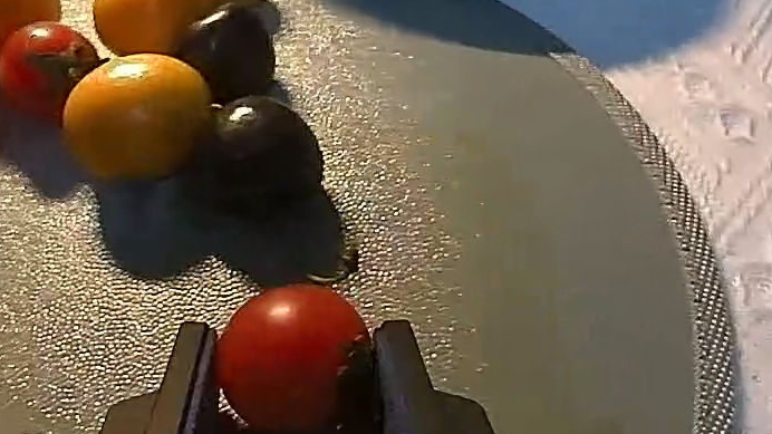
For the red tomato seen at (x=291, y=349), the width is 0.025m.
The camera sees the red tomato seen at (x=291, y=349) at a depth of 0.109m.
